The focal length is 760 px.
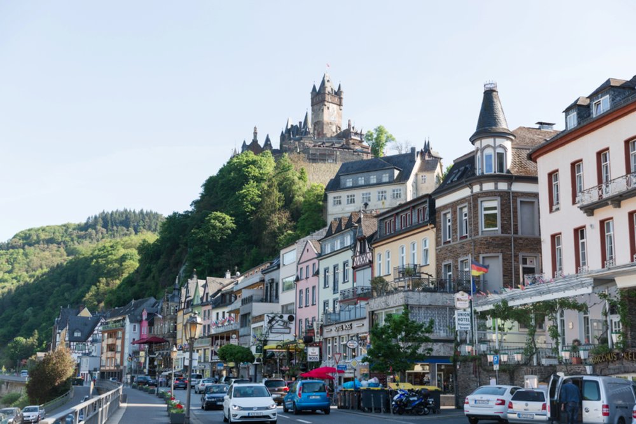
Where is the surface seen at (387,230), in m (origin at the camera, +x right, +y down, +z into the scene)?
(4.68, 1.25, 51.66)

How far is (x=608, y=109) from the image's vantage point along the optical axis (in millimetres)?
31688

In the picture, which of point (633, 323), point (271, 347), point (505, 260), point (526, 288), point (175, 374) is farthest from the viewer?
point (175, 374)

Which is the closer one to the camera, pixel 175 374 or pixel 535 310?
pixel 535 310

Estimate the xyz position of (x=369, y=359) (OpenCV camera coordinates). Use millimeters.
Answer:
(2521, 7177, 37062)

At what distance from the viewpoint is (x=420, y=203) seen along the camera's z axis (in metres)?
48.3

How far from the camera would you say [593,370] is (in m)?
27.9

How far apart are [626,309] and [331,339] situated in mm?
28893

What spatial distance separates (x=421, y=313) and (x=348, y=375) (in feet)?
34.8

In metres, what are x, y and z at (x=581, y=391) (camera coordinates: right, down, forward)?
(7.02, 4.77, 20.28)

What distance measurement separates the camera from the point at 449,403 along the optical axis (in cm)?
3759

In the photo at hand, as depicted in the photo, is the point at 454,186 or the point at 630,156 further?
the point at 454,186

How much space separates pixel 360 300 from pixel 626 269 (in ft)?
79.3

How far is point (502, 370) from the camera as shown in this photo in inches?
1291

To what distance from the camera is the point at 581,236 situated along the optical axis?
34031mm

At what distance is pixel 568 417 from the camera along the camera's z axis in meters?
20.0

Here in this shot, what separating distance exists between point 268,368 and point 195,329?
157 ft

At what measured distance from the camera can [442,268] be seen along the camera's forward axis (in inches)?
1743

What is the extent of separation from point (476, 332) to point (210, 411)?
44.0 ft

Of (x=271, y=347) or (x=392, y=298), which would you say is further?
(x=271, y=347)

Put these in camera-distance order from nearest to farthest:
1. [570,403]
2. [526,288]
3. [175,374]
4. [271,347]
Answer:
[570,403] → [526,288] → [271,347] → [175,374]

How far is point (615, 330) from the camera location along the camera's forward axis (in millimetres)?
29297

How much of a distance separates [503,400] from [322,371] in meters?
19.3
